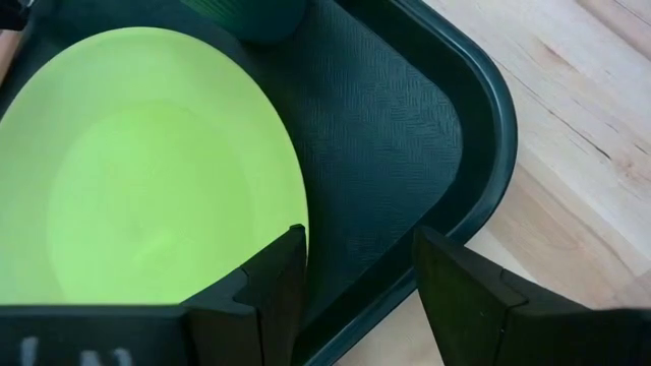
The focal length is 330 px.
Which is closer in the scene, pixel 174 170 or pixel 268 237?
pixel 268 237

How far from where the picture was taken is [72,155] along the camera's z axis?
238 mm

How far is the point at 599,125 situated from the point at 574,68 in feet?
0.105

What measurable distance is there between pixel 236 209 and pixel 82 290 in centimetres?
13.2

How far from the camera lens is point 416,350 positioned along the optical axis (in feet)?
0.599

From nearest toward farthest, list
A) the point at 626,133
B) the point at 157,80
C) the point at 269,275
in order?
1. the point at 269,275
2. the point at 626,133
3. the point at 157,80

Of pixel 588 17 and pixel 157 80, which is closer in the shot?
pixel 588 17

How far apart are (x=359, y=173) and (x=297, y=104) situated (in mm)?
58

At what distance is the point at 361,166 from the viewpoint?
0.194 meters

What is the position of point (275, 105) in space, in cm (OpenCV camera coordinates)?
(-3.3, -5.1, 20.9)

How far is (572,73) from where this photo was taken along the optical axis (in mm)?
171

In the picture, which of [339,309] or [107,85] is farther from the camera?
[107,85]

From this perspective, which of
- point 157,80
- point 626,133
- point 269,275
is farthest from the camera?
point 157,80

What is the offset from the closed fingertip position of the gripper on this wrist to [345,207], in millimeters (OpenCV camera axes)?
(0, -6, 86)

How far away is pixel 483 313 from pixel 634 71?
0.177m

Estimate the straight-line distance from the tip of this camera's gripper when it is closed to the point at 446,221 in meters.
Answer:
0.077

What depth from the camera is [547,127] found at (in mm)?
172

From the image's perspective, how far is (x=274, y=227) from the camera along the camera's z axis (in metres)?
0.190

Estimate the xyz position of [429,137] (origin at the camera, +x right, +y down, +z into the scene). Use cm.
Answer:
(5.7, -2.7, 18.5)

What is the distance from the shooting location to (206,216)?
8.34 inches

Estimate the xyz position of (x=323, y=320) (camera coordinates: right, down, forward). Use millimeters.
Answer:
(-2, 77, 191)

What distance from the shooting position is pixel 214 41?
22.2cm

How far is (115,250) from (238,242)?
0.315 feet

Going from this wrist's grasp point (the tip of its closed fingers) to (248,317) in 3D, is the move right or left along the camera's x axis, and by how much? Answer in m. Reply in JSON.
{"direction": "left", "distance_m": 0.024}

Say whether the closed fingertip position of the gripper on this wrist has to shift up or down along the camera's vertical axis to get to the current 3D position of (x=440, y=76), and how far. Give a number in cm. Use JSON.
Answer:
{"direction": "up", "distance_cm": 7.7}

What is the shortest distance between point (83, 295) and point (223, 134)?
153 mm

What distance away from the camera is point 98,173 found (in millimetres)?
234
